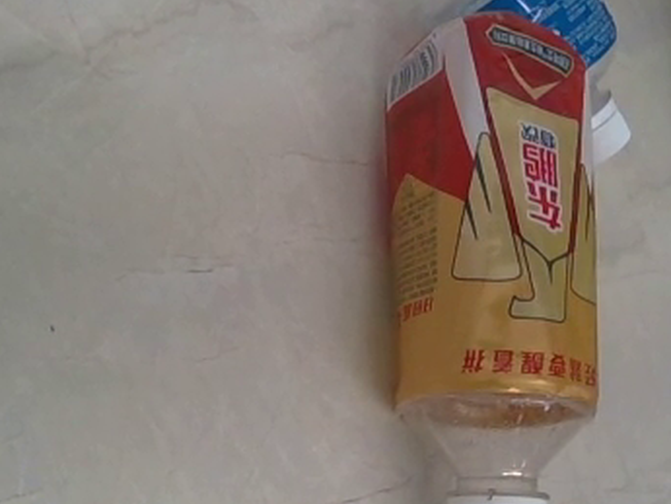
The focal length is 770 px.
Point (386, 222) from point (51, 322), distance? Reply in plain English. A string stretched from point (386, 222) to point (51, 322) would measure 13.6 cm.
Depth to point (281, 331), please. Reply in plain English. In camera coordinates, point (281, 331) has a depth of 24.5 cm.
Guess how far point (386, 222) is from the lens. Reply in plain English. Relative to the camera, point (386, 222) sits at a depth of 29.3 cm.
Which has the larger depth value, point (51, 322) or point (220, 252)? Reply in plain English. When point (51, 322) and point (220, 252) are compared by camera distance, the farther is point (220, 252).
Who's closer to the camera, point (131, 220) or point (70, 417)? Reply in plain English. Of point (131, 220) and point (70, 417), the shallower in depth is point (70, 417).
Depth of point (356, 250) from the viewer? Reply in plain English. Point (356, 250) has a depth from the camera of 27.8 cm.
How far apart, point to point, are point (220, 252) and point (281, 331)? Reply in plain English. Taking depth into account, point (220, 252) and point (281, 331) are 3.2 cm apart.
dist point (70, 417) to point (356, 250)? Reply in plain English. The 3D distance between point (70, 417) and point (356, 250) comes to 12.1 cm.
